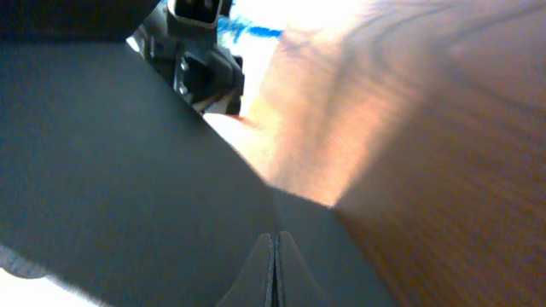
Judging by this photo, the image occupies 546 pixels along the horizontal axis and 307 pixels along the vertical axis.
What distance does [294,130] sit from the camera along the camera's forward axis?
1.636 ft

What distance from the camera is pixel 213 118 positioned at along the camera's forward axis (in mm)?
1041

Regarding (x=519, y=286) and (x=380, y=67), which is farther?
(x=380, y=67)

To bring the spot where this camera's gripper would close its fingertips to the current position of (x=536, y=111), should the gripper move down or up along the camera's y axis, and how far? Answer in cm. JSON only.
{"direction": "up", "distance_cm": 5.8}

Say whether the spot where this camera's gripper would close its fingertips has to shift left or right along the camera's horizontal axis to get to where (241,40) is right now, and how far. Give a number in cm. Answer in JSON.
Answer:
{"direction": "left", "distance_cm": 9.4}

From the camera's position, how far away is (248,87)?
0.974 m

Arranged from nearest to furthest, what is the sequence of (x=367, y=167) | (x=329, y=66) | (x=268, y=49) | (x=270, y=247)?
(x=270, y=247)
(x=367, y=167)
(x=329, y=66)
(x=268, y=49)

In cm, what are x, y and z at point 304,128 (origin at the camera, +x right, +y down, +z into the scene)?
(5.7, -4.0, 46.1)

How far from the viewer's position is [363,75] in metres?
0.346

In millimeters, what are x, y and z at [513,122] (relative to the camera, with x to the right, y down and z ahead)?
(147, -18, 166)

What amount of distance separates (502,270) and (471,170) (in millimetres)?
62

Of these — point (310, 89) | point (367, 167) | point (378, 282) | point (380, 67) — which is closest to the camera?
point (378, 282)

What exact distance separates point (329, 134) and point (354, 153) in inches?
2.88

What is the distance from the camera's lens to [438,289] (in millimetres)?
174

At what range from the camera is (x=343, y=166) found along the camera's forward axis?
1.047 ft

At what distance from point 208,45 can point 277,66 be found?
548 mm

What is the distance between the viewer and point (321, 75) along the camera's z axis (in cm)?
47.0

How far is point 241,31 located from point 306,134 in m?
0.596

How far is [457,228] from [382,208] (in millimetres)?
69

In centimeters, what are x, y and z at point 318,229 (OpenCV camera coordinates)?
(4.4, 7.1, 25.3)

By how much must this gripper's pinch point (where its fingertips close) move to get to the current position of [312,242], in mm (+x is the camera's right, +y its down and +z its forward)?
(35, 39, 131)

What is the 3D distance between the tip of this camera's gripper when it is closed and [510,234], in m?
0.142

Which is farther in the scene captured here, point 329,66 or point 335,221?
point 329,66

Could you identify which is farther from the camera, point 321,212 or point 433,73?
point 321,212

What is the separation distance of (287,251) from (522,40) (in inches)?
8.38

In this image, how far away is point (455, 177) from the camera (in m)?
0.189

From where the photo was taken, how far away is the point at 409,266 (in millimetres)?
198
